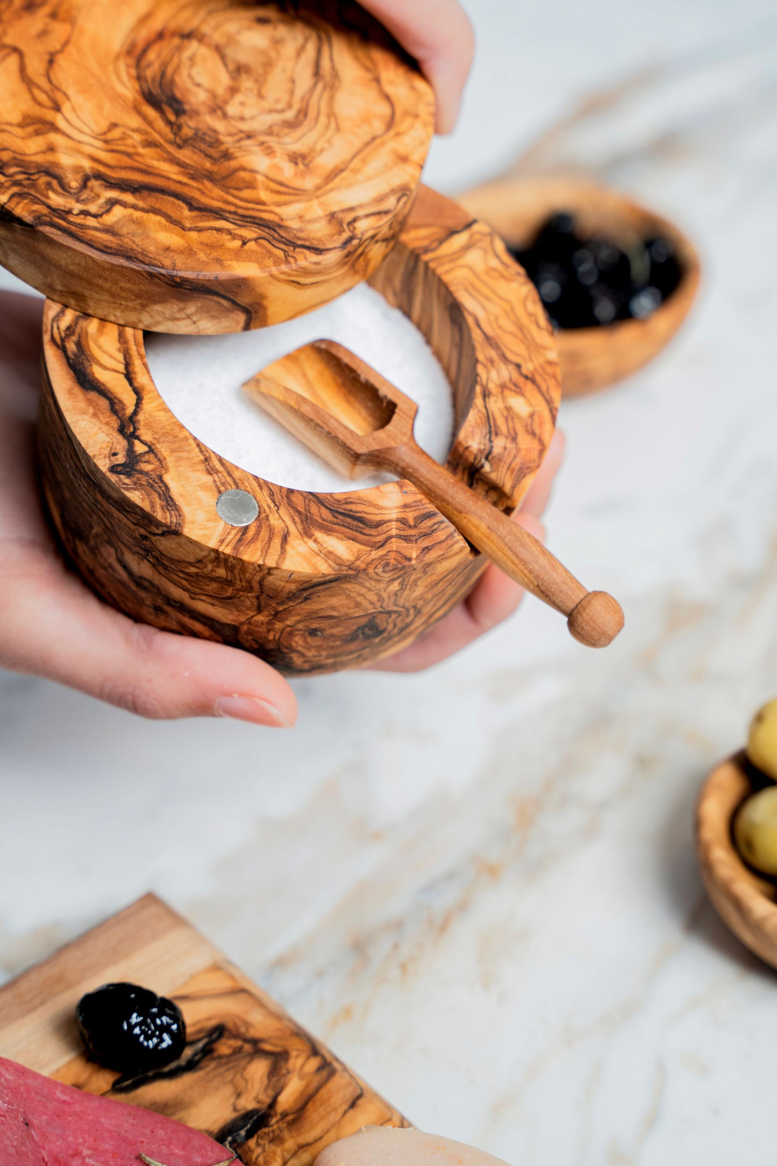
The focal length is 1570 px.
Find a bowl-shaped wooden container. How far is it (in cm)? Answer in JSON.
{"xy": [296, 534], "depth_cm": 28.4}
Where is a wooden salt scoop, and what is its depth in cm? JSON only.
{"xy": [390, 446], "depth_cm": 30.2}
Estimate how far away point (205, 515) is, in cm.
28.0
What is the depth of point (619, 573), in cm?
44.0
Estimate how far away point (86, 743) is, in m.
0.38
